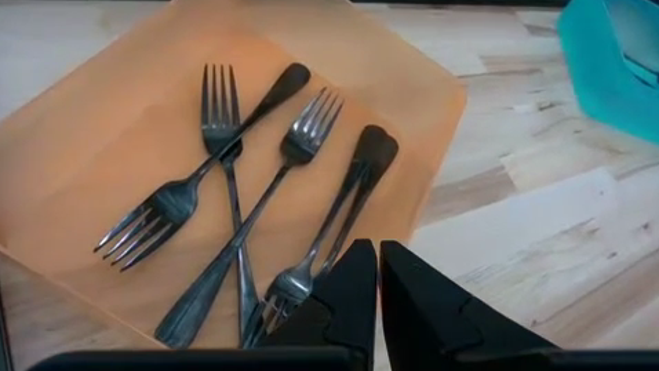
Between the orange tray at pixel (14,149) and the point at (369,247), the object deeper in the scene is the orange tray at pixel (14,149).
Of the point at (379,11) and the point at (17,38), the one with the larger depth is the point at (379,11).
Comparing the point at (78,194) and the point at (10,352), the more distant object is the point at (78,194).
